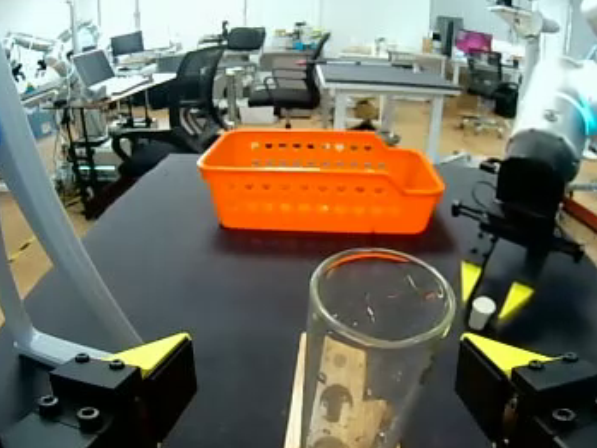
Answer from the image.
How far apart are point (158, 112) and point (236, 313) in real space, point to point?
440.9 cm
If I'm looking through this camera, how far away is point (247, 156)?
53.7 cm
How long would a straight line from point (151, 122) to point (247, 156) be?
206.7 cm
